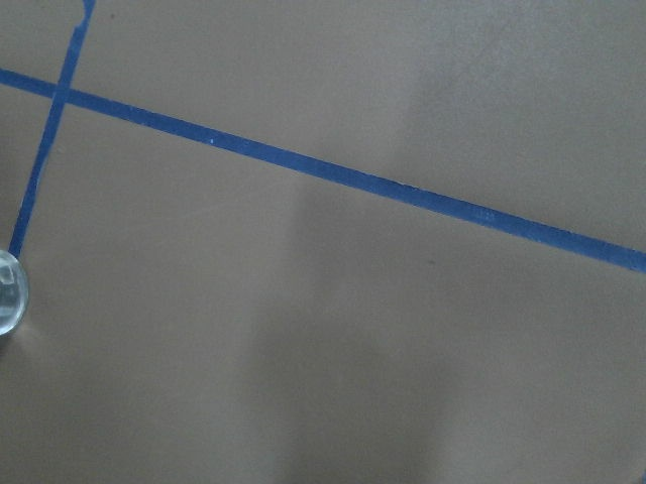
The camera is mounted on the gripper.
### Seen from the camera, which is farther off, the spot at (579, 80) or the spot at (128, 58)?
In terms of distance to the camera, between the spot at (579, 80) and the spot at (128, 58) the larger belongs to the spot at (128, 58).

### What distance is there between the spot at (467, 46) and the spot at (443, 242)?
As the crow flies, the spot at (467, 46) to the spot at (443, 242) is 4.4 inches.

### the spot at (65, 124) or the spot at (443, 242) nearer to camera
Of the spot at (443, 242) and the spot at (65, 124), the one nearer the lens is the spot at (443, 242).

